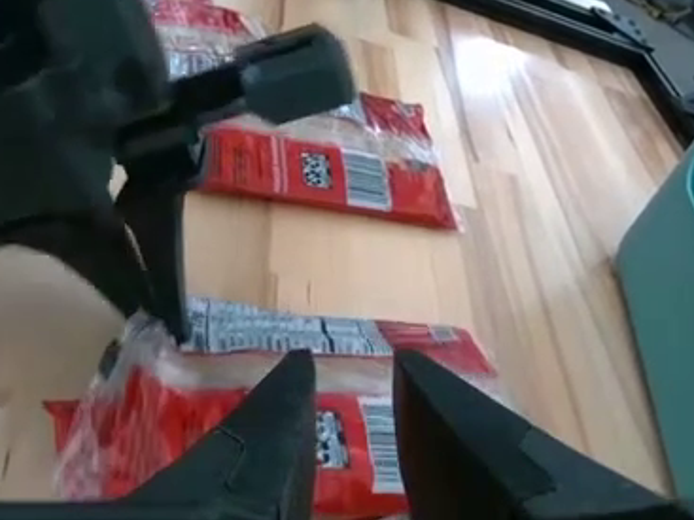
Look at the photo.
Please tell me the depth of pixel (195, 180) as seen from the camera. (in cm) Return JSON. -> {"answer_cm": 20.2}
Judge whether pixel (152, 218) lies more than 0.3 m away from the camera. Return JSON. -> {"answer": false}
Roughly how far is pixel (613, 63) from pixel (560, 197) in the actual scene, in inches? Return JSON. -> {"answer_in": 12.2}
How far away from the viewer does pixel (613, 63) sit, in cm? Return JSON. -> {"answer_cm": 67.2}
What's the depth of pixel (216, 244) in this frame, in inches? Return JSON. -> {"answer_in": 11.5}
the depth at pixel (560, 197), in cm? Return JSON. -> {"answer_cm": 44.6}
